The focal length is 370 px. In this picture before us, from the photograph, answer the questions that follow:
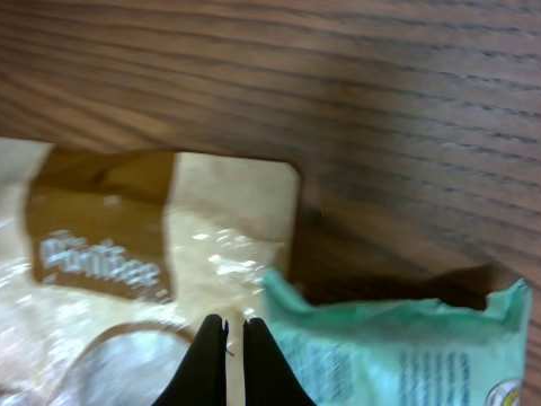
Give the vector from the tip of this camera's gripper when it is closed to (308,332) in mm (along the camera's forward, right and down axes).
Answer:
(20, 19, 6)

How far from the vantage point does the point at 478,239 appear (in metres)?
0.12

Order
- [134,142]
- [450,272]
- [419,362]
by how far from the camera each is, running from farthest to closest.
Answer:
[134,142] > [450,272] > [419,362]

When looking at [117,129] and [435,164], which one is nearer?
[435,164]

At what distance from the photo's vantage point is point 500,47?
11.5cm

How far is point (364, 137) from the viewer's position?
0.13 meters

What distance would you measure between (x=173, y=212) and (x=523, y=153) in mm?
119

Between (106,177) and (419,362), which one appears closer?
(419,362)

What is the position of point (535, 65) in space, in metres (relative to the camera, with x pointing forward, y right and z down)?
(0.114, 0.079, -0.041)

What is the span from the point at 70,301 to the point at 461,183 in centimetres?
15.9

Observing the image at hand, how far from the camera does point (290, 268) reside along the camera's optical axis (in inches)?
5.58

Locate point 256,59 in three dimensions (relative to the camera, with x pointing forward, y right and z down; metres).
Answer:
(0.133, -0.005, -0.052)

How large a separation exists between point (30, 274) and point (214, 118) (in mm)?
106

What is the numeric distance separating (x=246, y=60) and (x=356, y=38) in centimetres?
3.9

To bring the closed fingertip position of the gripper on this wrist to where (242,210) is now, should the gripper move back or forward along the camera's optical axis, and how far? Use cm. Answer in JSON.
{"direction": "forward", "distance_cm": 4.0}

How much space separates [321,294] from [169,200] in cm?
6.8

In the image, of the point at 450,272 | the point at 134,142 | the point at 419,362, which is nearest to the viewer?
the point at 419,362

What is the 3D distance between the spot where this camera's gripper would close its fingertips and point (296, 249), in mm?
51

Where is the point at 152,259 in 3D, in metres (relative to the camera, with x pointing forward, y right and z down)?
(0.142, -0.047, 0.023)

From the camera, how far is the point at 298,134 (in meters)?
0.13

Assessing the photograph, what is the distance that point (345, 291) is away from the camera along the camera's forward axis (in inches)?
5.45

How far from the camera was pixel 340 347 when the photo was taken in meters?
0.11

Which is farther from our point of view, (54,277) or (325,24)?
(54,277)

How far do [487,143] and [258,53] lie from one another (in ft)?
0.27

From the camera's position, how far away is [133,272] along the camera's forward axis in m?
0.14

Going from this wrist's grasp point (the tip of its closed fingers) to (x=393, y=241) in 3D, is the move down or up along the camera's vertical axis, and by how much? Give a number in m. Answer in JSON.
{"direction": "up", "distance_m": 0.021}

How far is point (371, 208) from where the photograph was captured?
0.431 ft
